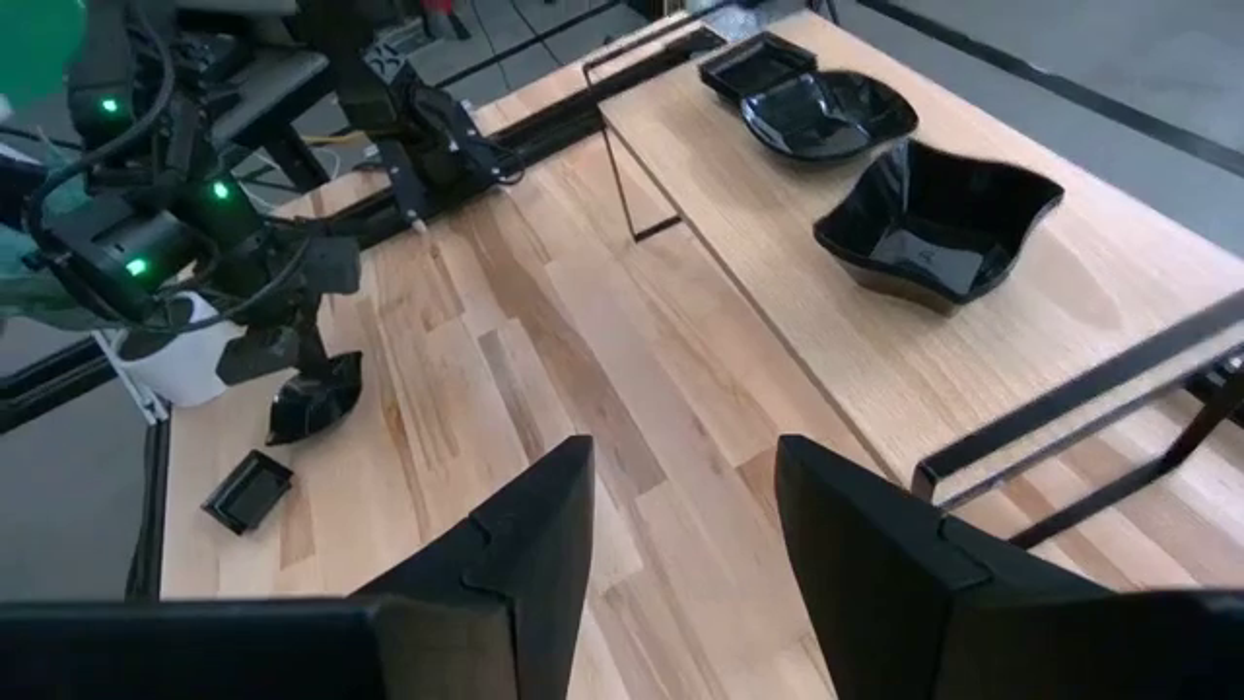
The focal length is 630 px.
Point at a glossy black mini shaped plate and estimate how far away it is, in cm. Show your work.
Location: (926, 230)
Edges: (883, 290), (974, 159)
Apparent size = sqrt((974 - 883)^2 + (290 - 159)^2) = 160 px
Actual size ≈ 8.3 cm
Distance from the camera = focal length * actual size / apparent size = 630 * 8.3 / 160 = 32.7 cm
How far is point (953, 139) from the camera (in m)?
0.386
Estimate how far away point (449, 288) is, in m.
0.657
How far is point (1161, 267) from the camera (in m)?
0.300
